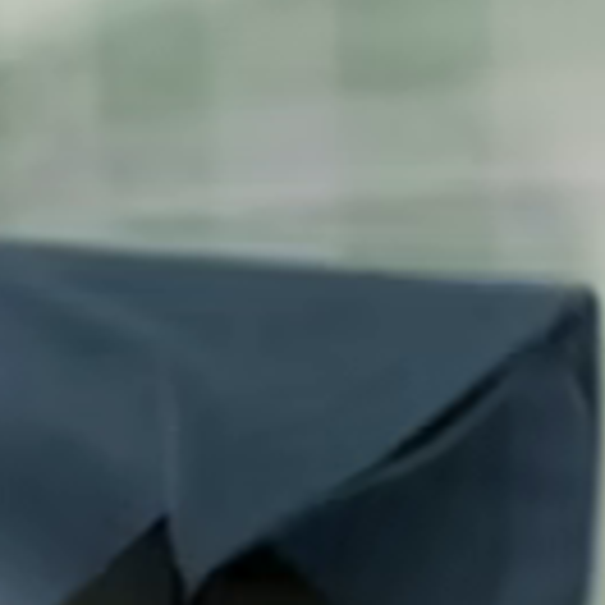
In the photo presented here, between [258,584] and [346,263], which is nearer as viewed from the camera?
[258,584]

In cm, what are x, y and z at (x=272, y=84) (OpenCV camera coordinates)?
(-0.8, -5.7, 28.0)

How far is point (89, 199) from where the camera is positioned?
317 millimetres

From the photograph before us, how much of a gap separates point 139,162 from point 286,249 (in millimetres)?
54

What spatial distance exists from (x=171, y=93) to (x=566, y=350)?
0.419 ft

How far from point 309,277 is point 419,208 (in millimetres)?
37

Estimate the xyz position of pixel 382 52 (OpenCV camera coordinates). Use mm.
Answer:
(19, -61, 263)

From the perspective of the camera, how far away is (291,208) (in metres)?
0.28

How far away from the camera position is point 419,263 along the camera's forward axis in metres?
0.27

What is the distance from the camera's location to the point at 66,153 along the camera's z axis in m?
0.32

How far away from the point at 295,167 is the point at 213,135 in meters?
0.03

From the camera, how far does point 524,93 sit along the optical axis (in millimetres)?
248

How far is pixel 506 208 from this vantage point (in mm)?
254

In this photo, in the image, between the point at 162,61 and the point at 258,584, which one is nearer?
the point at 258,584

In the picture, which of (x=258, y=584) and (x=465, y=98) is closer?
(x=258, y=584)

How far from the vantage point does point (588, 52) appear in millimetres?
239

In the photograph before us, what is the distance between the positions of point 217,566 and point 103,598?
26 millimetres

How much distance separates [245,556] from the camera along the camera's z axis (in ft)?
0.55

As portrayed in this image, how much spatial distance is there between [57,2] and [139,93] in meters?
0.04

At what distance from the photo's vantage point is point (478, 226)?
0.26 m

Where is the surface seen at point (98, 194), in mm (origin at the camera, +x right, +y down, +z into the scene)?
(-62, -33, 315)
